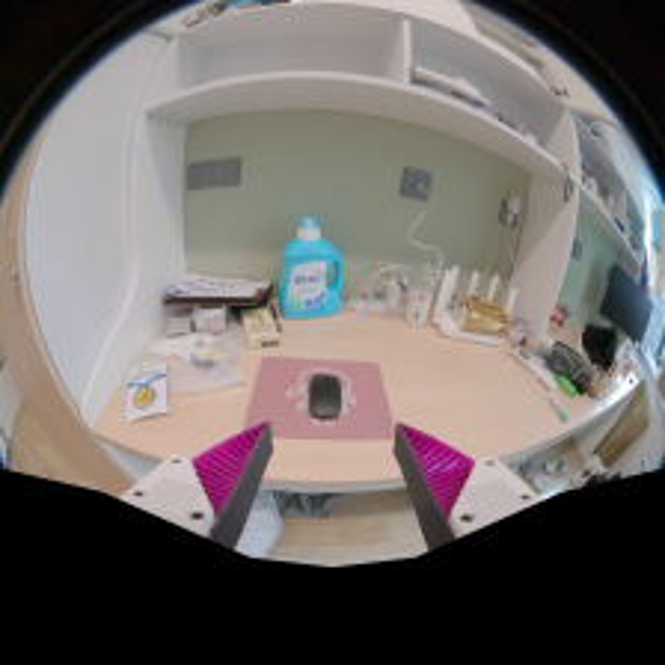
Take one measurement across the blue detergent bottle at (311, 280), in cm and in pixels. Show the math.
True span ≈ 26.4 cm
Endpoints: (311, 218), (311, 316)
Span in pixels = 316 - 218 = 98 px
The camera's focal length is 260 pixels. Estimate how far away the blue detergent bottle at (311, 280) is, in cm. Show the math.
Distance from the camera = focal length × true span / span in pixels = 260 × 26.4 / 98 = 70.0 cm
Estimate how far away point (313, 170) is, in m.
0.625
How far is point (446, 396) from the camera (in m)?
0.509
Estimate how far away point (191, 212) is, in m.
0.653
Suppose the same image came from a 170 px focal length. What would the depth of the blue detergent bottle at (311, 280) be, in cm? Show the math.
Distance from the camera = focal length × true span / span in pixels = 170 × 26.4 / 98 = 45.8 cm
